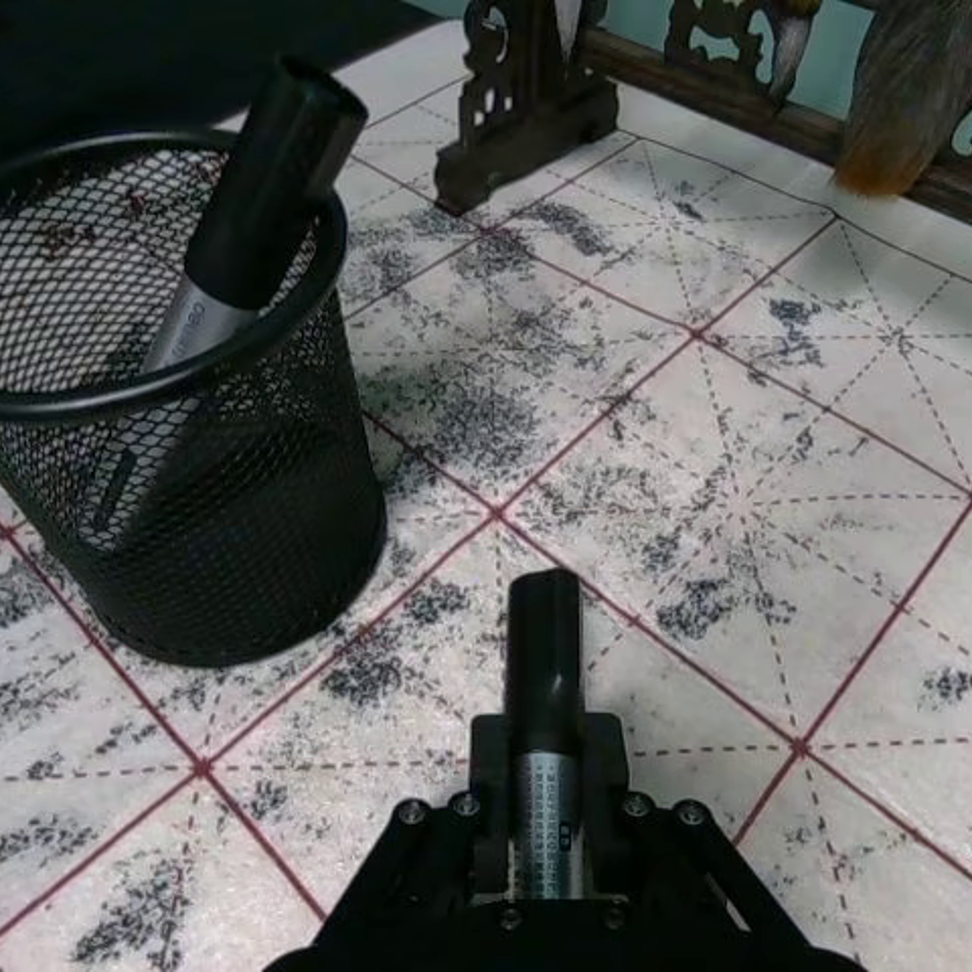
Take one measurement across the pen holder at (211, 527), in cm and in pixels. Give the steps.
True span ≈ 12.7 cm
Opposite edges: (0, 169), (368, 576)
Span in the image = √((368 − 0)² + (576 − 169)²) = 549 px
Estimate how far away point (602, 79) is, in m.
0.339
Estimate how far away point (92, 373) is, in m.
0.240
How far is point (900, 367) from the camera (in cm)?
26.6
